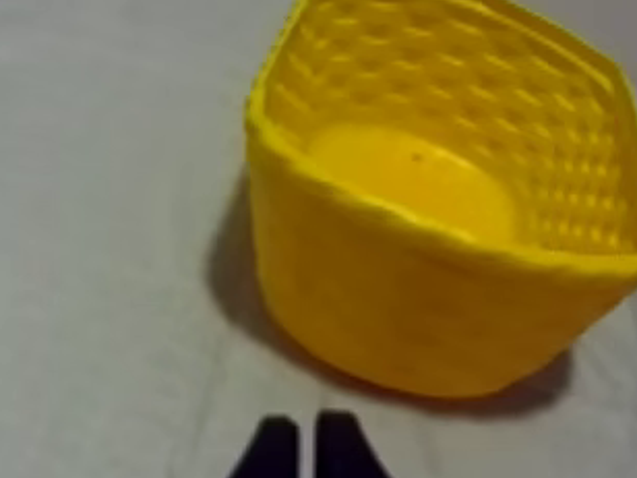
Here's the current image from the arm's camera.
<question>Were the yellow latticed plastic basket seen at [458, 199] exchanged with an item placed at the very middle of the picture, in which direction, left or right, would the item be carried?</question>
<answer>right</answer>
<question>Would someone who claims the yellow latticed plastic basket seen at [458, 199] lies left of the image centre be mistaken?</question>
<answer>yes</answer>
